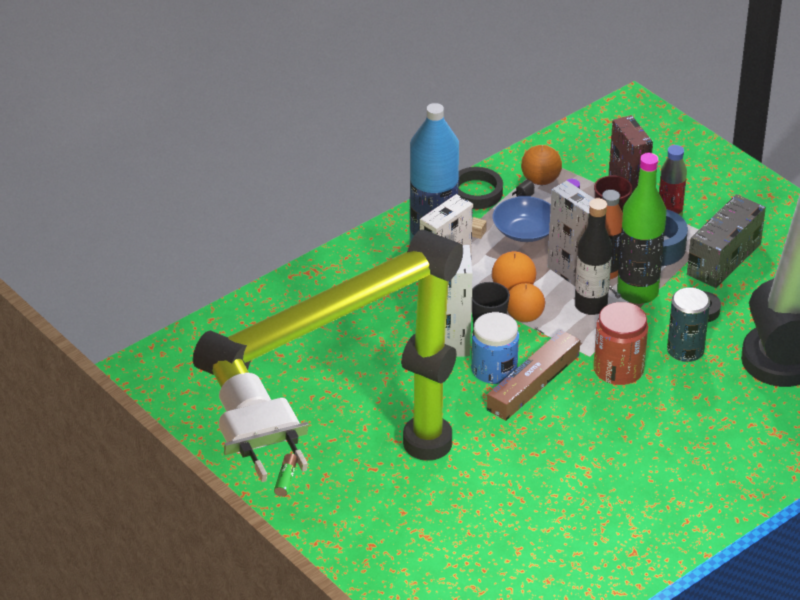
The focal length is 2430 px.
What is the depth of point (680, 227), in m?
4.46
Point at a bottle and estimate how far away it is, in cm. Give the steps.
Position in the image: (593, 262)
Edge pixels: (577, 255), (610, 258)
Size in pixels = √((610 - 577)² + (258 - 255)²) = 33 px
Physical size ≈ 5.8 cm
Distance = focal length · physical size / size in pixels = 2430 · 5.8 / 33 = 427.1 cm
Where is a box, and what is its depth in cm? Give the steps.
Position in the image: (533, 375)
Edge pixels: (523, 363), (543, 386)
Size in pixels = √((543 - 523)² + (386 - 363)²) = 30 px
Physical size ≈ 5.3 cm
Distance = focal length · physical size / size in pixels = 2430 · 5.3 / 30 = 429.3 cm
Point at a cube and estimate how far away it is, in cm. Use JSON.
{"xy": [478, 227], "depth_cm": 449.5}
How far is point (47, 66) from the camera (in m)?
6.46
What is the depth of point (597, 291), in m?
4.32
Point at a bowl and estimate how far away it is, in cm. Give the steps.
Position in the image: (523, 218)
Edge pixels: (493, 219), (549, 219)
Size in pixels = 549 - 493 = 56 px
Physical size ≈ 10.6 cm
Distance = focal length · physical size / size in pixels = 2430 · 10.6 / 56 = 460.0 cm
